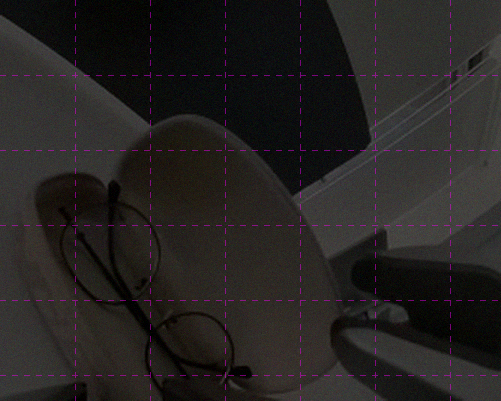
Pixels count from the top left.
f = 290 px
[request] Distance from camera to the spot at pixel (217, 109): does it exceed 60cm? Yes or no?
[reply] No.
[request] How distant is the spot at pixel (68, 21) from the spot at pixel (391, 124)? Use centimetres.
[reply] Around 95.0cm.
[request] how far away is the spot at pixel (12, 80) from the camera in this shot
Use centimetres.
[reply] Around 16.2cm.
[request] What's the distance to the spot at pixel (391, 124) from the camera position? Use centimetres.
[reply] Around 95.3cm.
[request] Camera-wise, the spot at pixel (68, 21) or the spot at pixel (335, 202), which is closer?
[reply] The spot at pixel (68, 21).
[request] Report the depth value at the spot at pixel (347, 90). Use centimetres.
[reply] Around 40.2cm.
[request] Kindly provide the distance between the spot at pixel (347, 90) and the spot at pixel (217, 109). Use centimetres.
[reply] Around 17.7cm.
